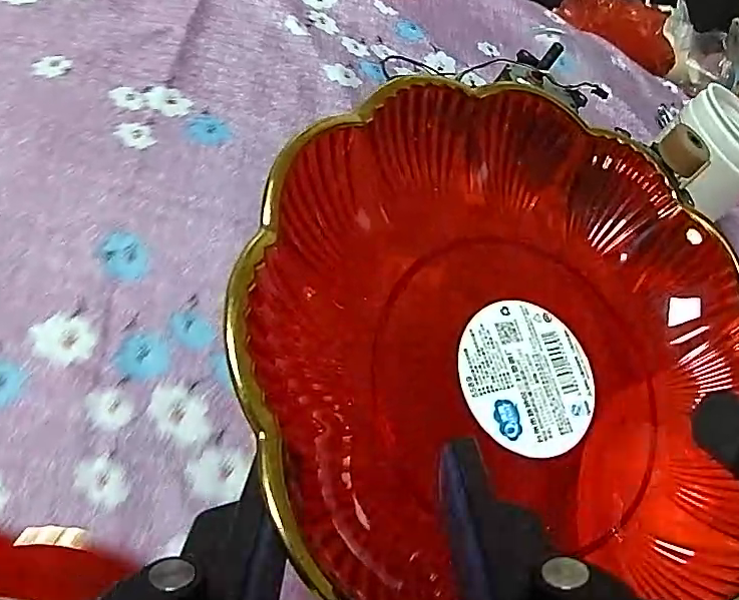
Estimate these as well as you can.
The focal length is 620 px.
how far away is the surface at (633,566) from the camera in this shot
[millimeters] 148 mm
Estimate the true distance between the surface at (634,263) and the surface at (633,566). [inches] 3.8 in
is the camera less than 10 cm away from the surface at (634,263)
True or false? False
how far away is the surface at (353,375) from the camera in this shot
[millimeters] 137 mm
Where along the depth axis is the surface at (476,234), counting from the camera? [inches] 6.8 in
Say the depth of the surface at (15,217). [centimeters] 23.9 cm
